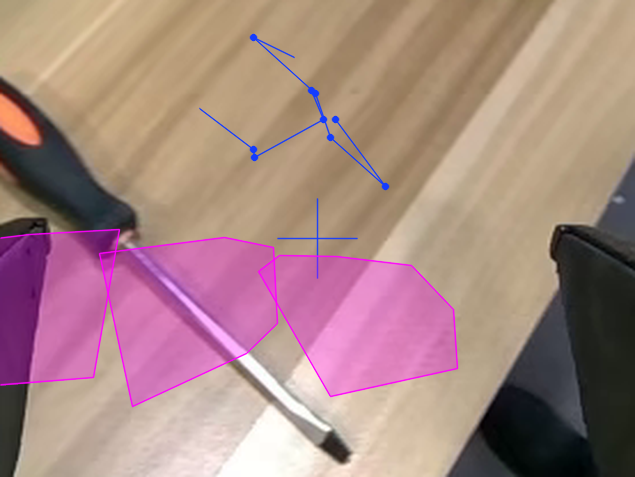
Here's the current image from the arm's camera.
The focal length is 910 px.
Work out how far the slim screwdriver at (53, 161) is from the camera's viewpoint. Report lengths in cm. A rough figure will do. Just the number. 29
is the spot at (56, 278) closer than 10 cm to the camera nope
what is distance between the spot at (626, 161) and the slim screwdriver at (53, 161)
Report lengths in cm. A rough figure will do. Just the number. 19
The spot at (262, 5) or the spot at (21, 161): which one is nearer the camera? spot at (21, 161)
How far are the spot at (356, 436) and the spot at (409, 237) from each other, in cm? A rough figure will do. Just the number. 7
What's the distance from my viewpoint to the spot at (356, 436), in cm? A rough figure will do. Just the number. 26
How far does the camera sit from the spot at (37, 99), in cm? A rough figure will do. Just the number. 31
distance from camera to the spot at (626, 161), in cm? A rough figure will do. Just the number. 31
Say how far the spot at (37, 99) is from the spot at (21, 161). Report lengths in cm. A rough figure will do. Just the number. 3
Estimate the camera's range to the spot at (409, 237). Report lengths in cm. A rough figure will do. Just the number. 29
